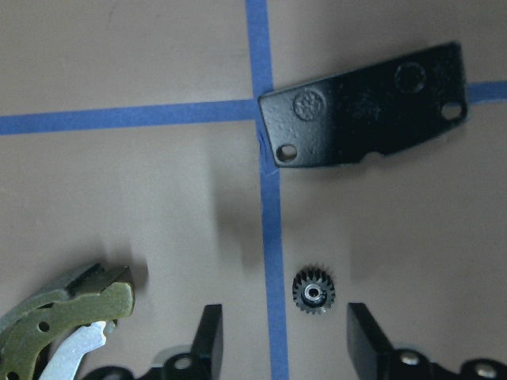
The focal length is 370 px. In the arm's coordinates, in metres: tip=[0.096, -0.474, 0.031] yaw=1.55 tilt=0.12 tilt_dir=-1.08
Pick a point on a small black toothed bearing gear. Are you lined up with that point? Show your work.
Small black toothed bearing gear: at (314, 293)
Going straight down, the gripper lands at: (286, 286)
Gap right in the image ≈ 0.014 m
Gap up in the image ≈ 0.000 m
Image right, in the arm's axes = (cos(yaw), sin(yaw)) = (cos(1.55), sin(1.55)) = (0.021, 1.000)
Image up, in the arm's axes = (-sin(yaw), cos(yaw)) = (-1.000, 0.021)
Move = gap right × image right + gap up × image up = 0.014 × (0.021, 1.000) + 0.000 × (-1.000, 0.021) = (0.000, 0.014) m
Target = tip + move = (0.096, -0.474) + (0.000, 0.014) = (0.096, -0.460) m
Distance to move = √(0.000² + 0.014²) = 0.014 m
Lined up (within 0.02 m)? 0.014 < 0.02, so yes
